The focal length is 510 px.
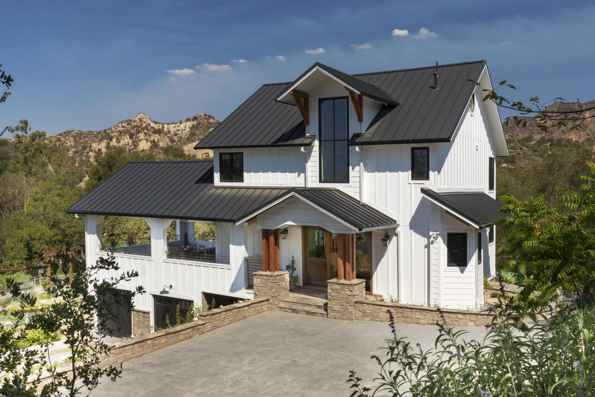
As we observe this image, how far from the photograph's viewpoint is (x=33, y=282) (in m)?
27.8

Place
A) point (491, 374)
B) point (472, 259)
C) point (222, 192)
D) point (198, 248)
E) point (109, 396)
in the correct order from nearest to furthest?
1. point (491, 374)
2. point (109, 396)
3. point (472, 259)
4. point (222, 192)
5. point (198, 248)

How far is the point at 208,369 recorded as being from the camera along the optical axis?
10422mm

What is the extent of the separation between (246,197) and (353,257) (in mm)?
5464

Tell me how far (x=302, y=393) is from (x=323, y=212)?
6.74 metres

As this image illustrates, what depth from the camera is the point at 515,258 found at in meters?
22.9

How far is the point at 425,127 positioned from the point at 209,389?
1036cm

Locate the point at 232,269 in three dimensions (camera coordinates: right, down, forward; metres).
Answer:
(-2.33, 2.53, 18.03)

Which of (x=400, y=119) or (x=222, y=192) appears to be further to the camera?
(x=222, y=192)

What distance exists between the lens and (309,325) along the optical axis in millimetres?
13875

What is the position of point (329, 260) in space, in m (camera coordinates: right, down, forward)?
(1.11, 2.16, 17.56)

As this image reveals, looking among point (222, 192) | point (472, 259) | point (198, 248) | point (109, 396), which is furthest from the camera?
point (198, 248)

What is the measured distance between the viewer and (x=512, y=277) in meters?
19.8

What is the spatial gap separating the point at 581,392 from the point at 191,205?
54.5 ft

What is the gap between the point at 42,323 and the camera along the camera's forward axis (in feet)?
16.4

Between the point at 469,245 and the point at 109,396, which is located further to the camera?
the point at 469,245

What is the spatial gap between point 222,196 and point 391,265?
700cm

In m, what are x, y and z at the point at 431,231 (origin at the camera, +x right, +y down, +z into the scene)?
(4.11, 1.03, 15.50)

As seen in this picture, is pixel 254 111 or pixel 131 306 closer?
pixel 131 306

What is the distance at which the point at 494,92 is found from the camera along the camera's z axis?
4.99m

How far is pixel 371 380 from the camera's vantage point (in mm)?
9570

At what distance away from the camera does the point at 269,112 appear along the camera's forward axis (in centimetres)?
2061

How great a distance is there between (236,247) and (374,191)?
17.4ft
